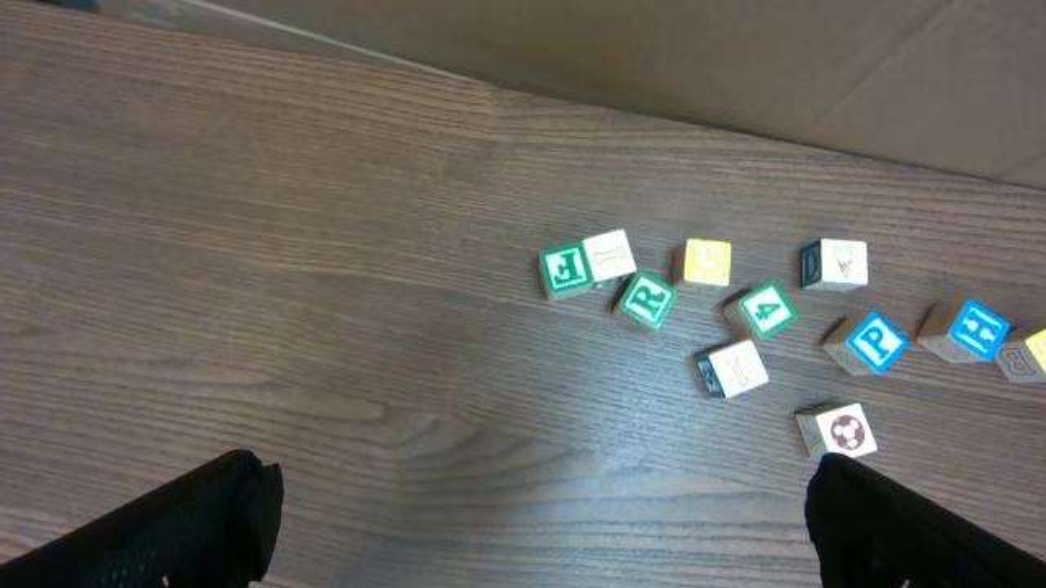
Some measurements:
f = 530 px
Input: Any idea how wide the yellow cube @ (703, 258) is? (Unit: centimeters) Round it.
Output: 4cm
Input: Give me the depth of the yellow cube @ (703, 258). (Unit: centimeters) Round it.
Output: 36cm
